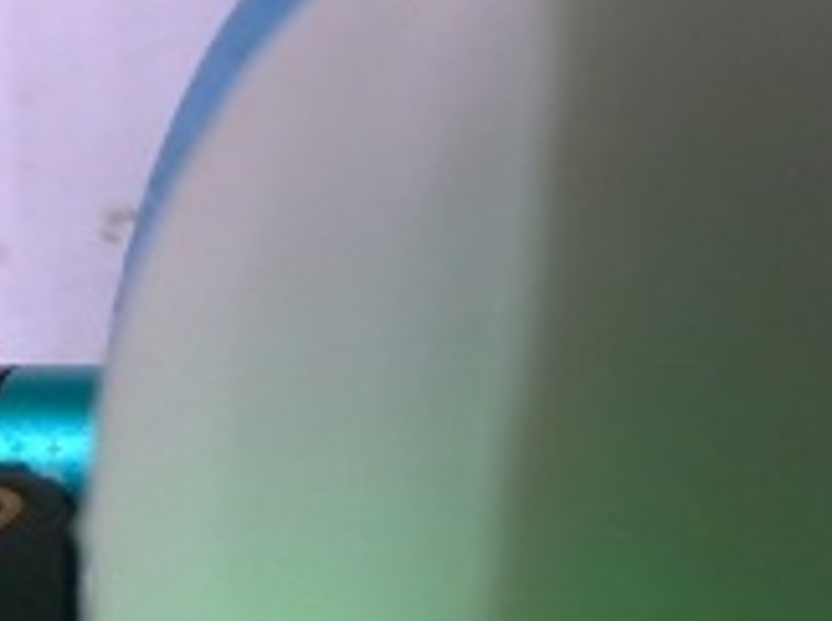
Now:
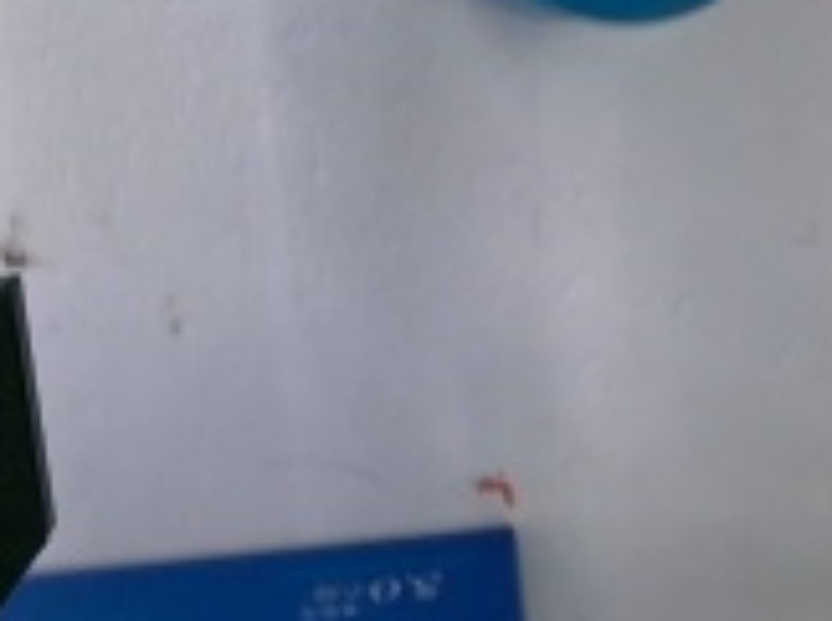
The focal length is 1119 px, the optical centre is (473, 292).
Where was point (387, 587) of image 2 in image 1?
out of view
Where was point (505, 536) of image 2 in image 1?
out of view
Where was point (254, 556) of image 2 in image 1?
out of view
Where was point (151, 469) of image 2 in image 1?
out of view
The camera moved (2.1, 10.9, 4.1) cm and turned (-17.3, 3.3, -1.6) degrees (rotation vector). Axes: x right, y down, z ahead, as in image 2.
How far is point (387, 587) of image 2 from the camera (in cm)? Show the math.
In image 1: out of view, so can't triangulate
Depth by eye ~ 27.1 cm
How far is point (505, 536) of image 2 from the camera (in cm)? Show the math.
In image 1: out of view, so can't triangulate
Depth by eye ~ 29.0 cm
